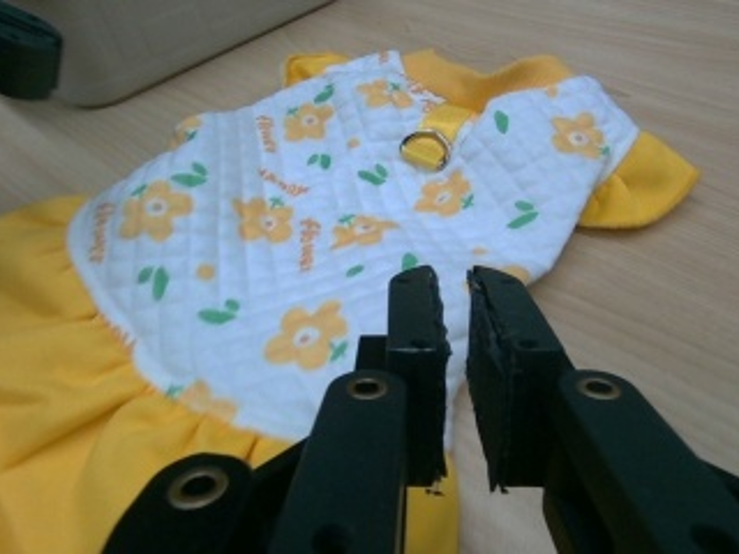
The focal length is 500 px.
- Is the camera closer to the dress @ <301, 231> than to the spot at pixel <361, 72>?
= Yes.
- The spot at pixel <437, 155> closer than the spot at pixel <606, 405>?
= No.
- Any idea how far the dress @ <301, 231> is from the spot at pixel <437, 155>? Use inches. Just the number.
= 3.0
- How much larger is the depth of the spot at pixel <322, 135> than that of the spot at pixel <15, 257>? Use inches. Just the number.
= 1.5
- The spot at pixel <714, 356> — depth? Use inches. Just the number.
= 6.7
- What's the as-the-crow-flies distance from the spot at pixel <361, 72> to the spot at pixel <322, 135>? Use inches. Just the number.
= 1.9
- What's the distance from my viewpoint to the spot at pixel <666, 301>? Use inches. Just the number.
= 7.4
